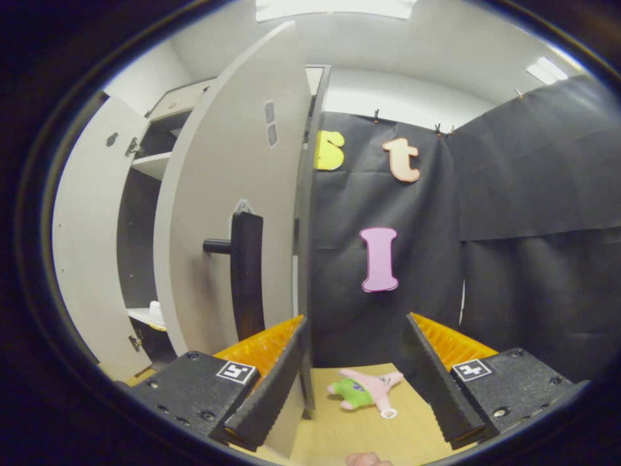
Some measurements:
### quick q: pixel (317, 251) under 13 inches from the cam? Write 1 for yes and 0 for no.
0

### Pixel (505, 292) closer than pixel (451, 95)? Write 1 for yes and 0 for no.
1

### The black cloth wall at (517, 213): less than 40 inches from camera? Write 1 for yes and 0 for no.
1

### Which is more close to camera, pixel (481, 187) or pixel (305, 248)?
Pixel (305, 248)

### Work out how far pixel (396, 341) is from the camera's viewpoint.
~30.8 inches

### How far into the scene is pixel (446, 301), counting from the camera?
~31.2 inches

